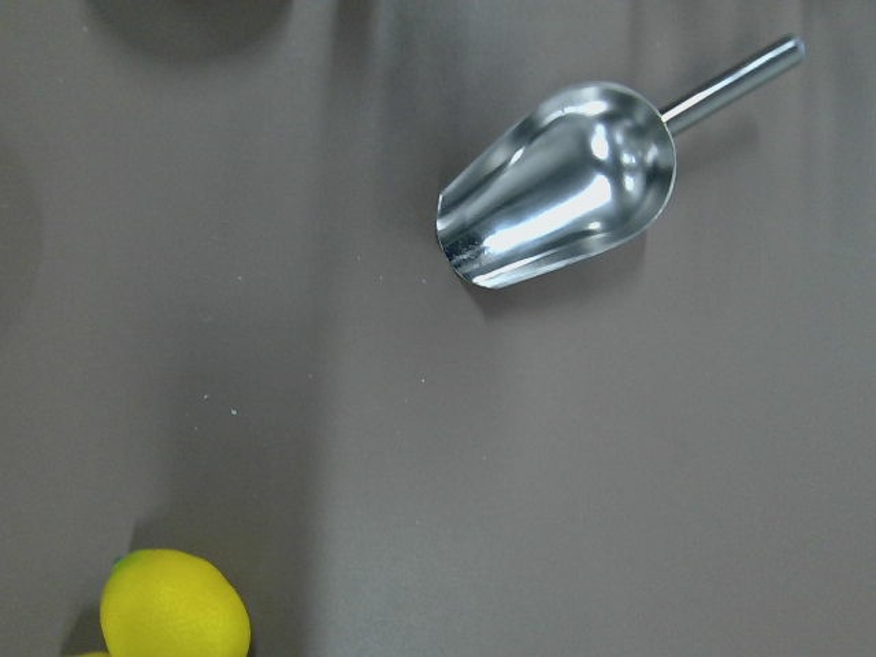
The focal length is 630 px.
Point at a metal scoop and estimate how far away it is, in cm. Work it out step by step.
Position in the image: (579, 177)
Edge pixels: (572, 87), (666, 202)
Apparent size = sqrt((666 - 572)**2 + (202 - 87)**2) = 149 px
Actual size ~ 8.9 cm
Depth = focal length * actual size / apparent size = 630 * 8.9 / 149 = 37.6 cm
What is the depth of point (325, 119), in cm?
40.8
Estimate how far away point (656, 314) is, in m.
0.41
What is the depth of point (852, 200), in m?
0.42
